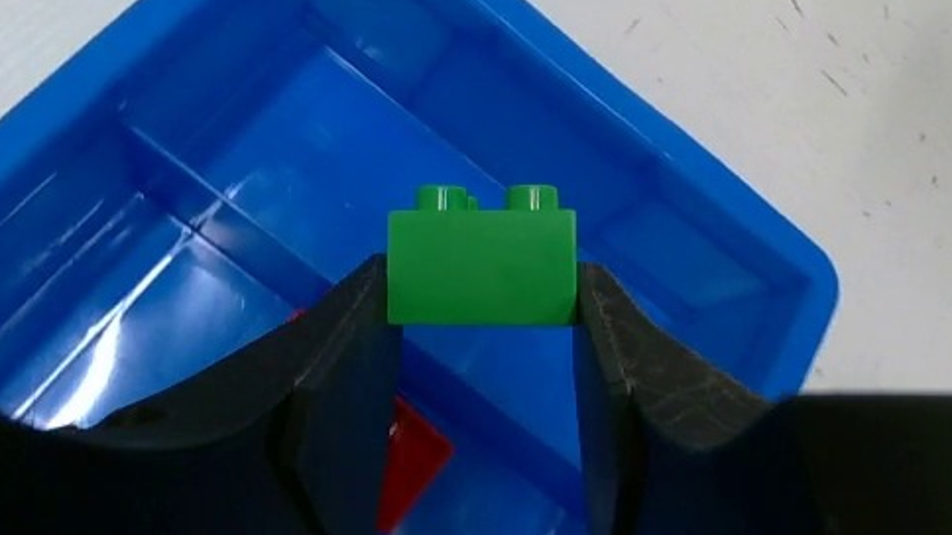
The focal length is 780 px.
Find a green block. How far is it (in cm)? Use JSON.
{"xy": [465, 262], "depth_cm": 12.8}
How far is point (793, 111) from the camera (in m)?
0.361
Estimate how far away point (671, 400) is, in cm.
8.0
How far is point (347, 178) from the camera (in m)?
0.270
